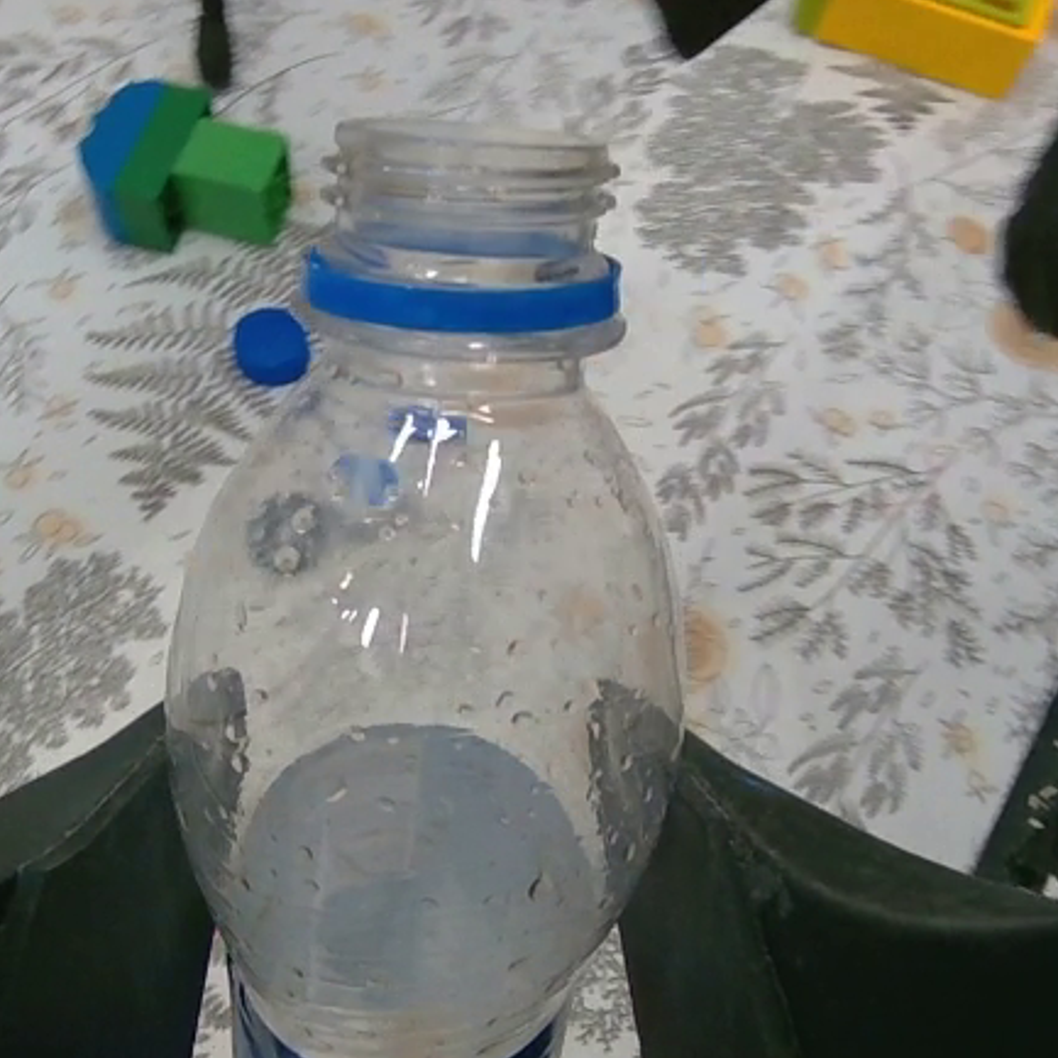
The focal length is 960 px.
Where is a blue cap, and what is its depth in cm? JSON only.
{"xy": [269, 343], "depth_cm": 36.8}
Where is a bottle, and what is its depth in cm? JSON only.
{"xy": [423, 704], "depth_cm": 8.6}
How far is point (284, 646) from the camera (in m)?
0.088
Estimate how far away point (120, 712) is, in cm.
31.7
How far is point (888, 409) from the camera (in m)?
0.383
